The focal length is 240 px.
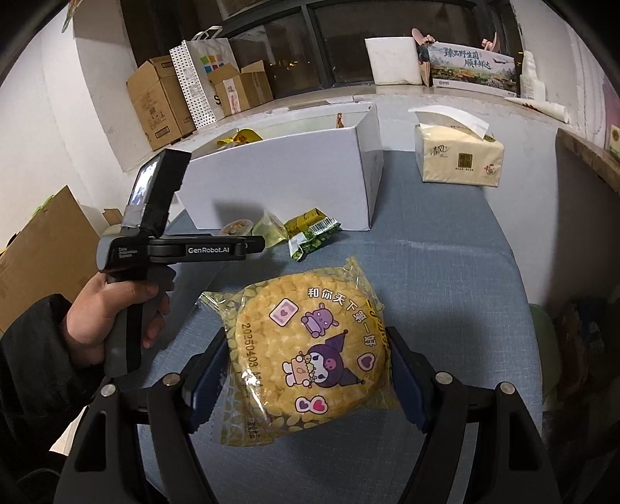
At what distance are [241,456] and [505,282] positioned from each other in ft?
0.886

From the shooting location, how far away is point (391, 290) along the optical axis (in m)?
0.201

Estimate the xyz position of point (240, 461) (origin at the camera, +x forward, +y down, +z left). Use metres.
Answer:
(0.123, 0.137, 0.046)

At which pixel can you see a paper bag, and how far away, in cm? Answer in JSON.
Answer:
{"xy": [201, 81], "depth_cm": 62.0}

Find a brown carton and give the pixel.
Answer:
[42, 240]

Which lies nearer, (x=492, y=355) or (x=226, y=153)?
(x=492, y=355)

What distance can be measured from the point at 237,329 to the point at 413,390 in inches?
3.06

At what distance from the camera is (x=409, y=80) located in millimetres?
535

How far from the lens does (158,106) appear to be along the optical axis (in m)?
0.641

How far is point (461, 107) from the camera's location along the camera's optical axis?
0.301 metres

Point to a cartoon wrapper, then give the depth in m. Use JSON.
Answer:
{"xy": [306, 356], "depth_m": 0.095}

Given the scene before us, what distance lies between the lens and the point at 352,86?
0.691m

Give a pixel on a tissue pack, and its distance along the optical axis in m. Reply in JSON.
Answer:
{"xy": [457, 158], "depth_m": 0.266}

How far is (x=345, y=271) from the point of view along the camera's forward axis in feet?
0.436

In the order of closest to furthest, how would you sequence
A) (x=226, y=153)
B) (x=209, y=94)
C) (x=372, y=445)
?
1. (x=372, y=445)
2. (x=226, y=153)
3. (x=209, y=94)

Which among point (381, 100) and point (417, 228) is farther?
point (381, 100)

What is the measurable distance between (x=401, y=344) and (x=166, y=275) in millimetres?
189

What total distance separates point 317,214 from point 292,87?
0.950m

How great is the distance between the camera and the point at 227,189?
0.944ft

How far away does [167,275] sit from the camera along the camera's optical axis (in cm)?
18.6

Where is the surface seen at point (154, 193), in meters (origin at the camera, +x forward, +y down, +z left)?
(0.161, -0.062, 0.125)

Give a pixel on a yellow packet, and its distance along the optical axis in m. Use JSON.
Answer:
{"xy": [240, 138], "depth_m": 0.365}

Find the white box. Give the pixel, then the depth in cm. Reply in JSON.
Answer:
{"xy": [282, 178], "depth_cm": 25.1}
